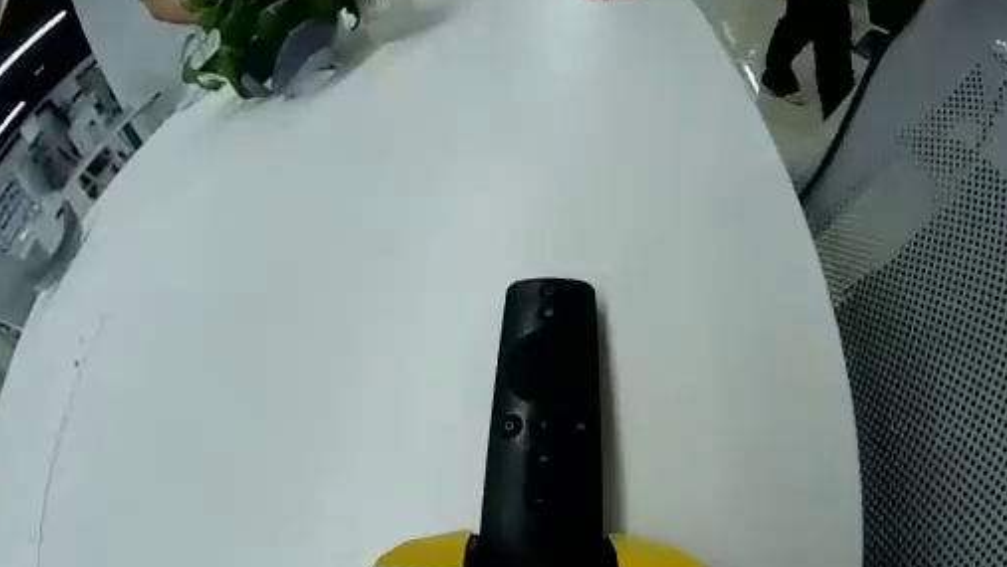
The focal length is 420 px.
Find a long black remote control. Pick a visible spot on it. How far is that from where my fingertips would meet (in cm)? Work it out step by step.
Where the fingertips would meet: at (535, 487), depth ~ 12.4 cm
Long black remote control: at (536, 566), depth ~ 10.0 cm
Ahead = object depth - fingertip depth = 10.0 - 12.4 = -2.4 cm
Right of the fingertips ~ 0.1 cm
Down from the fingertips ~ 1.4 cm
Total distance = sqrt(ahead**2 + right**2 + down**2) = sqrt((-2.4)**2 + 0.1**2 + 1.4**2) = 2.8 cm
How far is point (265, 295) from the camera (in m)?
0.21
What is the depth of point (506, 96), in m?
0.30
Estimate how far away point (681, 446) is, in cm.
14.6
